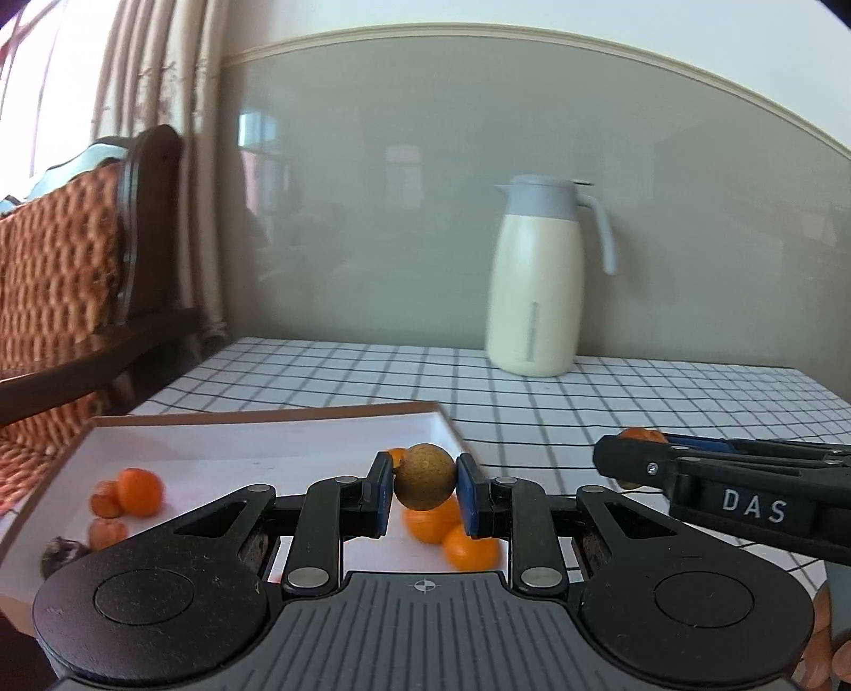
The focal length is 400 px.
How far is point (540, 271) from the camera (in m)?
0.489
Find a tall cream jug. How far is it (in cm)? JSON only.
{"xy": [539, 260], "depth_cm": 48.6}
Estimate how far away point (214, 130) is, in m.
0.555
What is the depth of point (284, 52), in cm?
52.3
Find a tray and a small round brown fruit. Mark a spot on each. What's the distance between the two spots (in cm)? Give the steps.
Tray: at (205, 456), depth ≈ 31.0 cm
Small round brown fruit: at (426, 473), depth ≈ 13.2 cm
Gap across the image ≈ 20.1 cm
Depth gap = 31.0 - 13.2 = 17.8 cm
Straight-line distance = √(gap across the image² + depth gap²) = √(20.1² + 17.8²) = 26.8 cm
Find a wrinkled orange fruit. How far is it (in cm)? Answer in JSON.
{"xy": [465, 553], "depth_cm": 21.5}
